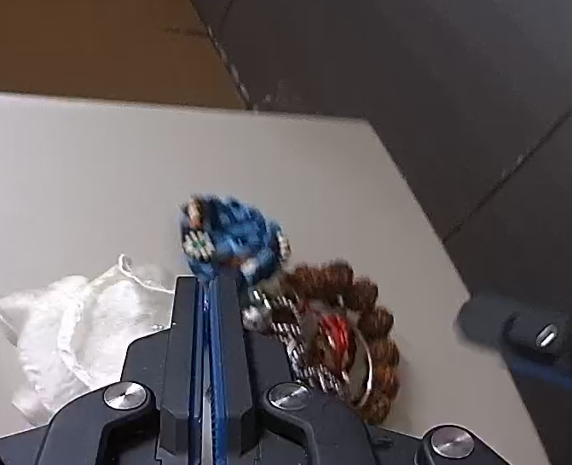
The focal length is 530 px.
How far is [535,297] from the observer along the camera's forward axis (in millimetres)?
621

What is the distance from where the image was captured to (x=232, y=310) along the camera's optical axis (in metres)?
0.111

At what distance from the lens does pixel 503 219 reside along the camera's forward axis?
652 millimetres

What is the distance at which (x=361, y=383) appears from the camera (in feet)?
0.774

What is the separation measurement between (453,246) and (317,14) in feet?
1.552

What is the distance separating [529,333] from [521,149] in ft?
1.748

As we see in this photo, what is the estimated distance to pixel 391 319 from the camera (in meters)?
0.264

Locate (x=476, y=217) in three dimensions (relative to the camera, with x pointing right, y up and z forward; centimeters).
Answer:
(26.0, 1.4, 68.3)

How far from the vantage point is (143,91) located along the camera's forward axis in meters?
0.943

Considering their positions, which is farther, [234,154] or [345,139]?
[345,139]

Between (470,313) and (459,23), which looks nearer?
(470,313)

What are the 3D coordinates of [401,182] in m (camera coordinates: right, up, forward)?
(0.083, 0.034, 0.368)

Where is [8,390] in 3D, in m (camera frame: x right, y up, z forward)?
(-0.099, -0.062, 0.169)

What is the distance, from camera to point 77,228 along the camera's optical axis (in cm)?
22.4

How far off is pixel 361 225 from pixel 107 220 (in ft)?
0.509

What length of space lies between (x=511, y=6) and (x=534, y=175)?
21.9 centimetres

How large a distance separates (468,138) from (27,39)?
80.4 centimetres

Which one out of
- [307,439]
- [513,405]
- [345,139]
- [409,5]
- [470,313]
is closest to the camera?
[307,439]

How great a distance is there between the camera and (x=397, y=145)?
2.560ft

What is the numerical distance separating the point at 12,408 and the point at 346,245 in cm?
20.1

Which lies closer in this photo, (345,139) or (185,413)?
(185,413)

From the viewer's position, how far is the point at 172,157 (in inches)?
10.98

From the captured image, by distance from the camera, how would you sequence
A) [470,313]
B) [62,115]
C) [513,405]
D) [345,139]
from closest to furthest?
1. [470,313]
2. [62,115]
3. [513,405]
4. [345,139]
